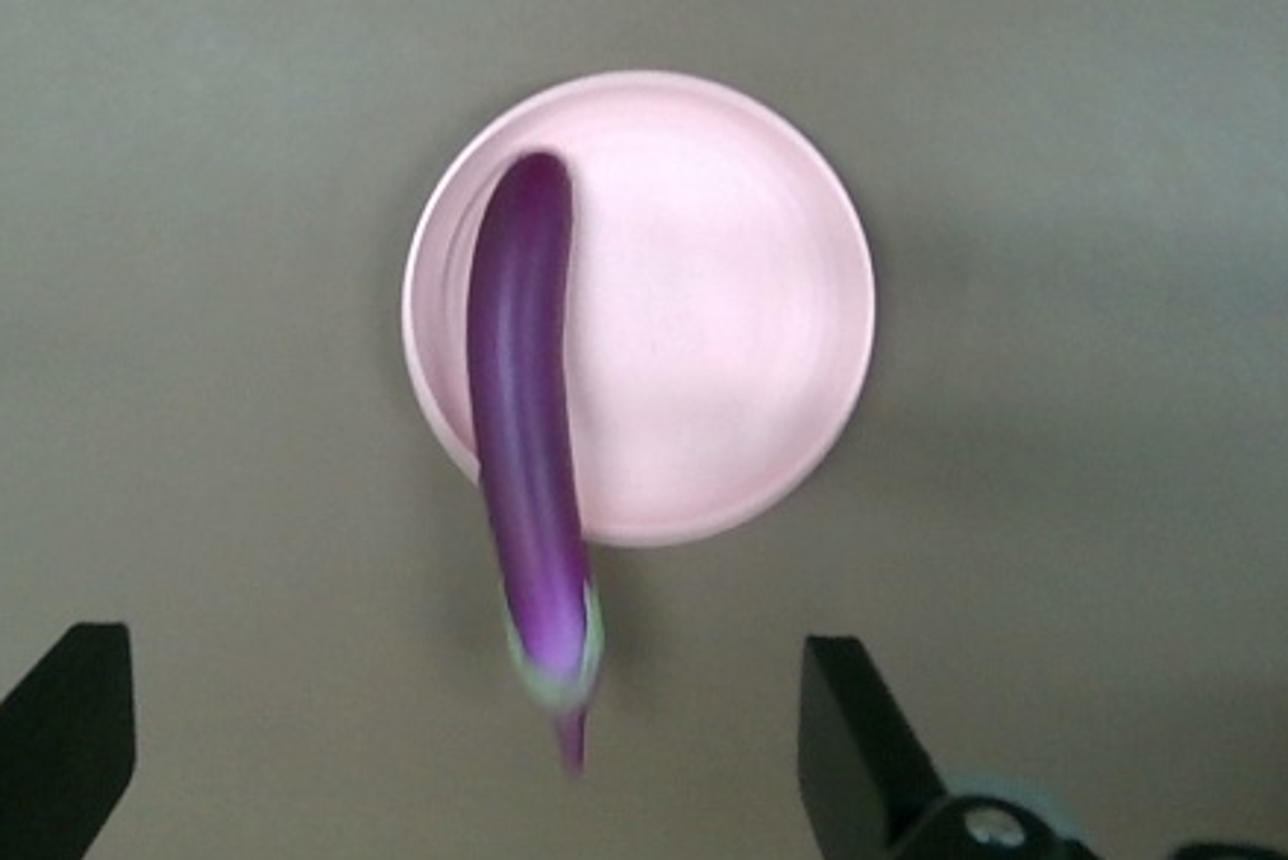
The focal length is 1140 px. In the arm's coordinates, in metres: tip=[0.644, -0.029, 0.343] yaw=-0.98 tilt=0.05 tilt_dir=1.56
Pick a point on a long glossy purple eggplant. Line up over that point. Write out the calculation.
Long glossy purple eggplant: at (520, 256)
Spot straight below the gripper: (543, 382)
Gap right in the image ≈ -0.008 m
Gap up in the image ≈ 0.050 m
Image right, in the arm's axes = (cos(yaw), sin(yaw)) = (cos(-0.98), sin(-0.98)) = (0.557, -0.830)
Image up, in the arm's axes = (-sin(yaw), cos(yaw)) = (0.830, 0.557)
Move = gap right * image right + gap up * image up = -0.008 * (0.557, -0.830) + 0.050 * (0.830, 0.557) = (0.037, 0.034) m
Target = tip + move = (0.644, -0.029) + (0.037, 0.034) = (0.681, 0.005) m
Distance to move = sqrt(0.037^2 + 0.034^2) = 0.050 m
Lined up to begin with (within 0.02 m)? 0.050 >= 0.02, so no
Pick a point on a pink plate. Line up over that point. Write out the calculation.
Pink plate: at (723, 294)
Spot straight below the gripper: (543, 382)
Gap right in the image ≈ 0.076 m
Gap up in the image ≈ 0.029 m
Image right, in the arm's axes = (cos(yaw), sin(yaw)) = (cos(-0.98), sin(-0.98)) = (0.557, -0.830)
Image up, in the arm's axes = (-sin(yaw), cos(yaw)) = (0.830, 0.557)
Move = gap right * image right + gap up * image up = 0.076 * (0.557, -0.830) + 0.029 * (0.830, 0.557) = (0.066, -0.047) m
Target = tip + move = (0.644, -0.029) + (0.066, -0.047) = (0.710, -0.076) m
Distance to move = sqrt(0.066^2 + (-0.047)^2) = 0.081 m
Lined up to begin with (within 0.02 m)? 0.081 >= 0.02, so no
